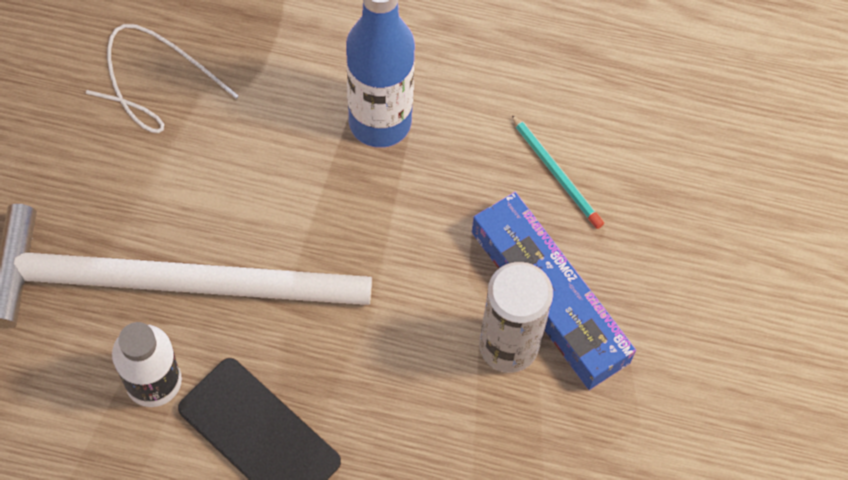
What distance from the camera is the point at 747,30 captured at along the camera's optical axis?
5.140 feet

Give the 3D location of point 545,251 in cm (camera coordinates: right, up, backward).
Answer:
(10.8, -1.0, -142.7)

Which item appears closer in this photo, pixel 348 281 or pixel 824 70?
pixel 348 281

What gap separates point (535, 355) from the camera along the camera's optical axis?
1407 mm

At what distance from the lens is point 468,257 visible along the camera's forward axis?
4.797 ft

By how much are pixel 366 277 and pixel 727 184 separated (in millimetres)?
353

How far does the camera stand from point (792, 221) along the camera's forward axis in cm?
148.5

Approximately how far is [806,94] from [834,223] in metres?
0.136

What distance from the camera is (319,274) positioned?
1429mm

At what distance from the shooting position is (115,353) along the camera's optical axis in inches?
52.51

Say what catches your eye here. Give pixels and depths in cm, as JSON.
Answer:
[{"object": "pencil", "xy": [558, 173], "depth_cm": 148.9}]

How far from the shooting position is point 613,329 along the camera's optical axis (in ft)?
4.588

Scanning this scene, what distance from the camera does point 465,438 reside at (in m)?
1.393

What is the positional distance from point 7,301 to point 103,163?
16.5 cm

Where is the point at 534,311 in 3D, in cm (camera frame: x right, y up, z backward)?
(9.0, -5.8, -129.9)

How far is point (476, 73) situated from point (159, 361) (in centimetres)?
43.0

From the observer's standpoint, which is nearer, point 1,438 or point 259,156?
point 1,438

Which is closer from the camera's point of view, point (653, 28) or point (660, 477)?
point (660, 477)
